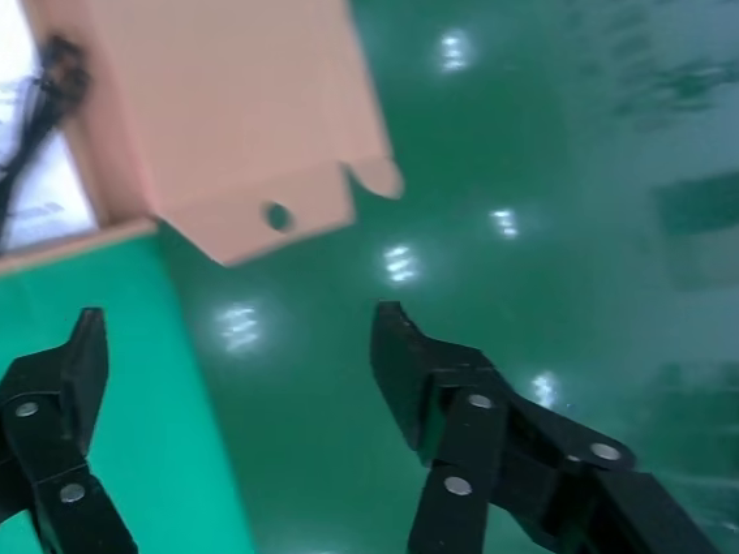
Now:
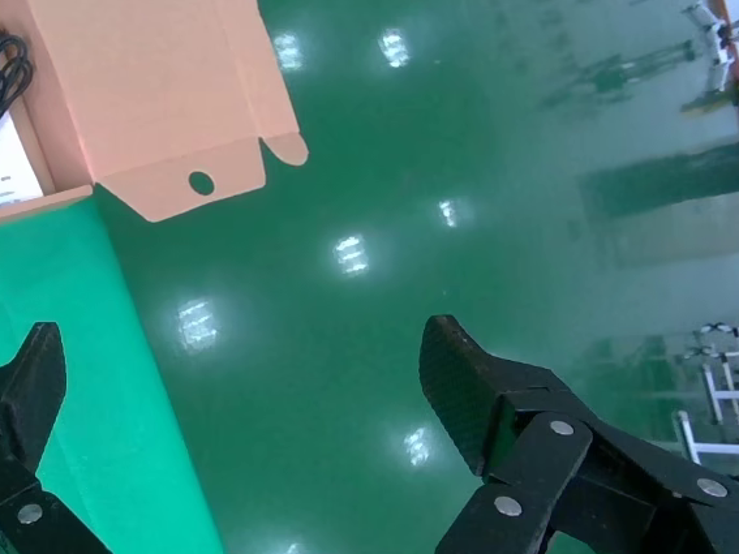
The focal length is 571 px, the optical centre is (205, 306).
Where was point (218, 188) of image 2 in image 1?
[297, 224]
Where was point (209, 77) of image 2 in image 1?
[285, 90]
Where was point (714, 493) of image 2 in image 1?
on the gripper
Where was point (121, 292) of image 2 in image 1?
[178, 334]
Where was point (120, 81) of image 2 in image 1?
[188, 96]
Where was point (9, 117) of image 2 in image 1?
[62, 139]
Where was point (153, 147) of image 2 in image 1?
[222, 173]
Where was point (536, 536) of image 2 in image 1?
on the gripper
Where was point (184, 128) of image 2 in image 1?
[257, 150]
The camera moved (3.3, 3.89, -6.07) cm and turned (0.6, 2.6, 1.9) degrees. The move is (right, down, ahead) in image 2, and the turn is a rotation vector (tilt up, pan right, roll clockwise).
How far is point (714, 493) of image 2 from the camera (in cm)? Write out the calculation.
Match in image 1: it moves with the camera, so can't triangulate
Estimated depth ≈ 8.6 cm
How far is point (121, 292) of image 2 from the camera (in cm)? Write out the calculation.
Match in image 1: (178, 334)
Lens distortion: small
Corrected for the turn = (178, 334) rotated by (-0.6, -2.6, -1.9) degrees = (153, 341)
Parallax in y = 341 − 292 = 49 px
Pixels from centre = 341 − 306 = 35 px
Depth = (focal length × move down − pixels from centre × move ahead) / parallax = (571 × 3.89 − 35 × (-6.07)) / 49 = (2221.19 − (-212.45)) / 49 = 2433.64 / 49 = 49.7 cm
